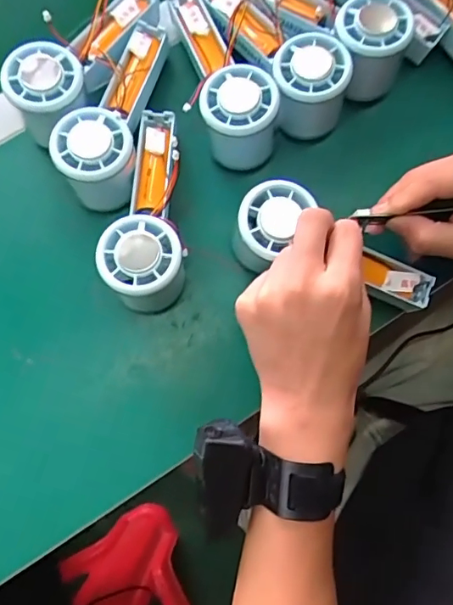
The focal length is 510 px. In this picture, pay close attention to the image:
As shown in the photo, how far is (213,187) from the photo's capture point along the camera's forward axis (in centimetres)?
41.3

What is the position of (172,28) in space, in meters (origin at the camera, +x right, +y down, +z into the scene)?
(-0.046, -0.233, 0.431)

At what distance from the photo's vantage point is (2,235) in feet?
1.358

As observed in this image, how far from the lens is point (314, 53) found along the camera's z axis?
385 mm

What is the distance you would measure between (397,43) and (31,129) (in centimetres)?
28.9

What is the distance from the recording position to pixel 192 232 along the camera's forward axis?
1.332ft

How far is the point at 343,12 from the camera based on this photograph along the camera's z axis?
0.387m

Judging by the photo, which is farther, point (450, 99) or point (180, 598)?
point (180, 598)

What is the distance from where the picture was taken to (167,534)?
1.065m

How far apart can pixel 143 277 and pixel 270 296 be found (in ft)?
0.306

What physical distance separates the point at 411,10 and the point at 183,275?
271mm

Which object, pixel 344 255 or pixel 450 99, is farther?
pixel 450 99

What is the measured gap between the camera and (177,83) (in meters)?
0.451

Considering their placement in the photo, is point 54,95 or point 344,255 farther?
point 54,95

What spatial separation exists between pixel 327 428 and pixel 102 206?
0.241 metres

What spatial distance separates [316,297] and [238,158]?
0.162m

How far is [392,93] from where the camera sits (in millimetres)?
427

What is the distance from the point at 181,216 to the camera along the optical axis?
0.401 meters

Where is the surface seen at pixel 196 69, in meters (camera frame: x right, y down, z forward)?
(-0.025, -0.196, 0.425)

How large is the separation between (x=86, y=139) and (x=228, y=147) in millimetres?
103

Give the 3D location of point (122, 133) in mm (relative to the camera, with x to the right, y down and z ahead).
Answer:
(-75, -121, 364)

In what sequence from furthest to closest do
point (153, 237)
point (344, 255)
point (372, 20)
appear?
point (372, 20), point (153, 237), point (344, 255)

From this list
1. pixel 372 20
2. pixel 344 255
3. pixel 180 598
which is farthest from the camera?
pixel 180 598
